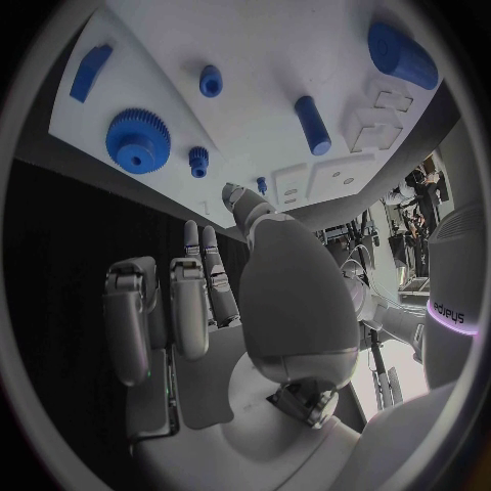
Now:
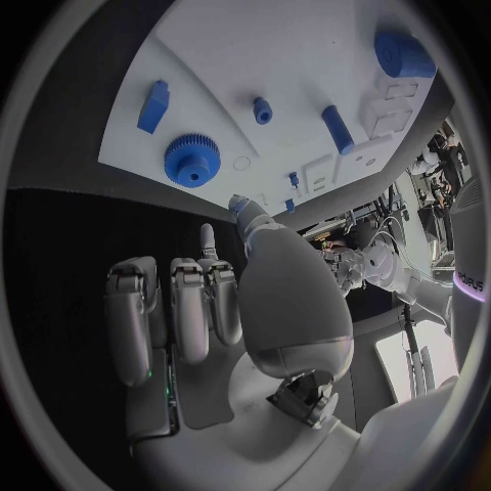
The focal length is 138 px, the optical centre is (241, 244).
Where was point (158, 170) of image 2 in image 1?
[101, 148]
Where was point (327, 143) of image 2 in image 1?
[301, 148]
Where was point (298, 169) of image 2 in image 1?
[267, 174]
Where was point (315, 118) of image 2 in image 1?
[286, 109]
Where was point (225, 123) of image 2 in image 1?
[175, 100]
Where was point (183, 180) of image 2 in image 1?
[124, 163]
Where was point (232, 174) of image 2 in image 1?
[187, 166]
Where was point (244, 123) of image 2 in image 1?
[194, 99]
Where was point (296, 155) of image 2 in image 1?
[264, 157]
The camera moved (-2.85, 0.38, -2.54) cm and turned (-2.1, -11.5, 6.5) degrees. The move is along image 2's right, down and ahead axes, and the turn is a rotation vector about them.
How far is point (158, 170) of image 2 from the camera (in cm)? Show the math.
In image 1: (101, 148)
Lens distortion: too large to triangulate
Depth: about 12.6 cm
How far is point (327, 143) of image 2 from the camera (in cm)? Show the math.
In image 1: (301, 148)
Lens distortion: too large to triangulate
Depth: about 14.9 cm
